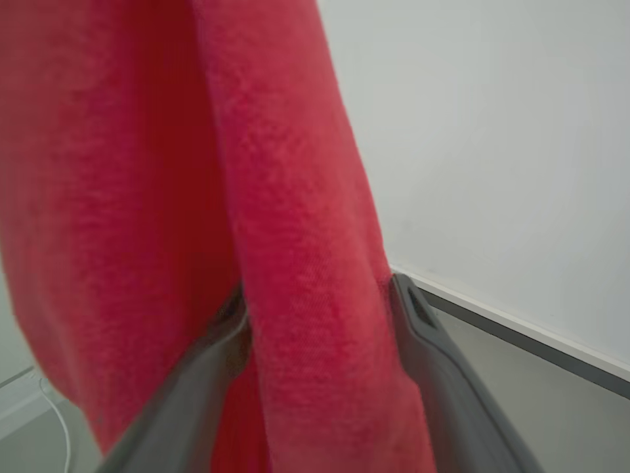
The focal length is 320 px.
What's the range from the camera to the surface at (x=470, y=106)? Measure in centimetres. 55.2 cm
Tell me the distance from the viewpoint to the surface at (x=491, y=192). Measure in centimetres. 58.4 cm
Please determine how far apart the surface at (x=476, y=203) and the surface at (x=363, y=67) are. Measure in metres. 0.359 m
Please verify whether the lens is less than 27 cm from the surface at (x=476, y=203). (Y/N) N
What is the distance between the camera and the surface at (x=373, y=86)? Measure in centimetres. 68.5 cm
